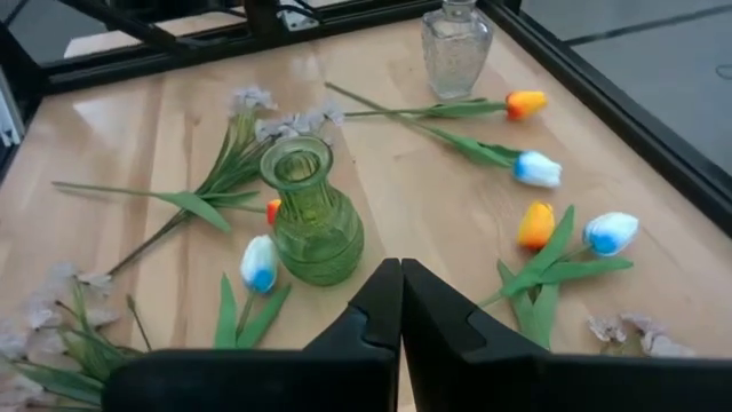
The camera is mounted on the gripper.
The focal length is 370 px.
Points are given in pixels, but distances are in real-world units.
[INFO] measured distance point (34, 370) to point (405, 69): 511 millimetres
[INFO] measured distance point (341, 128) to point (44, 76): 477 millimetres
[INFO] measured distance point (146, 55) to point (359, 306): 675 millimetres
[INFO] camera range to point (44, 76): 554 millimetres
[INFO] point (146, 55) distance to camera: 585 millimetres
